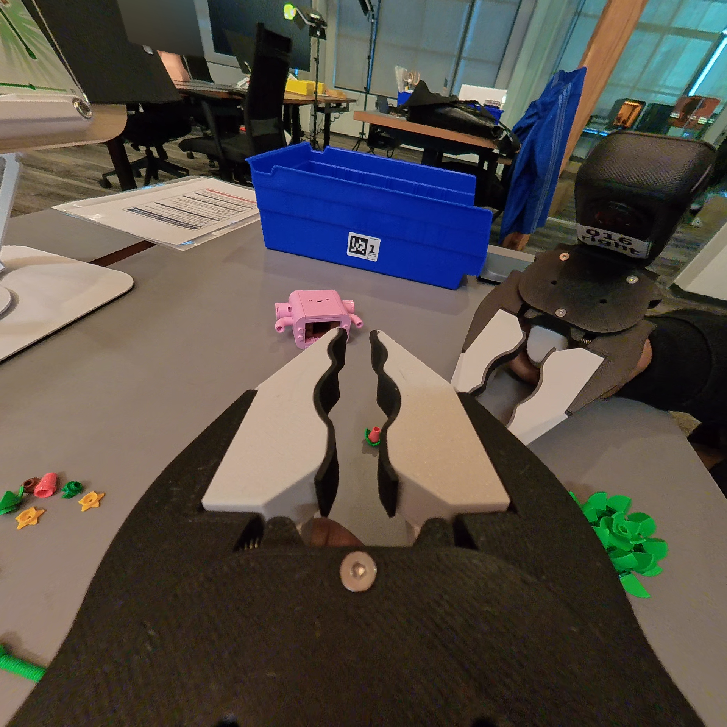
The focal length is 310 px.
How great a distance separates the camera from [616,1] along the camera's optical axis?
171.7cm

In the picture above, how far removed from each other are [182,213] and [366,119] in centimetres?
128.6

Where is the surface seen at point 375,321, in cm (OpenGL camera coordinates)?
(1.3, 4.5, -32.4)

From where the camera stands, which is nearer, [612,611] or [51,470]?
[612,611]

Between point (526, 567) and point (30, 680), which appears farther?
point (30, 680)

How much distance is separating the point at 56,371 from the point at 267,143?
7.435 ft

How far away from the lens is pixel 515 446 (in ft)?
0.25

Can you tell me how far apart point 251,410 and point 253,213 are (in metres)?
0.51

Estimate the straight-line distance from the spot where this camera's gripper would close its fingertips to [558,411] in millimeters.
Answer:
125

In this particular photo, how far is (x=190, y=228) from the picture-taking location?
16.63 inches

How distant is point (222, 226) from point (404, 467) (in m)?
0.48

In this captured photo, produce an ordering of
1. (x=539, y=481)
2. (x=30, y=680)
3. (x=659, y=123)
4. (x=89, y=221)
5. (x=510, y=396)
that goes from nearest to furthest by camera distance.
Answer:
(x=539, y=481)
(x=30, y=680)
(x=510, y=396)
(x=89, y=221)
(x=659, y=123)

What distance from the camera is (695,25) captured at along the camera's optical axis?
3777mm

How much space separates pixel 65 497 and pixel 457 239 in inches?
15.38

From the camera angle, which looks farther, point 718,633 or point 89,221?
point 89,221

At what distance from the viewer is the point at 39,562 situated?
0.14 meters

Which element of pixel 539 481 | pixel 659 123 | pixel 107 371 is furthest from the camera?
pixel 659 123

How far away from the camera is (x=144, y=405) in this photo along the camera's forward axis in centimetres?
20.7

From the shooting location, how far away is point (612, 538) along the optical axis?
0.15m

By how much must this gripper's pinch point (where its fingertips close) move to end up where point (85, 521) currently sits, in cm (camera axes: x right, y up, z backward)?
(-13.9, -9.3, 0.0)

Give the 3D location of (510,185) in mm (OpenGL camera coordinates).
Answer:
(856, 1037, -1776)

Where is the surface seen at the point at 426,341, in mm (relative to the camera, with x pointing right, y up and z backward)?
(64, 22, -309)

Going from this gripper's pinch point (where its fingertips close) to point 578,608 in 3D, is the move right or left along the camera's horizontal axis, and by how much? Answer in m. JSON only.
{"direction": "right", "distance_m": 0.035}

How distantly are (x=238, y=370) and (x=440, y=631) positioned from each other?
0.23 metres

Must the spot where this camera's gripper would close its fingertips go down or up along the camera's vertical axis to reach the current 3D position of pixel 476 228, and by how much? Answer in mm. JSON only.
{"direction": "up", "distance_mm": 137}

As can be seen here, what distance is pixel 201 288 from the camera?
32.1 cm

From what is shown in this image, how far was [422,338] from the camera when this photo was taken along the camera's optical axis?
1.028 ft
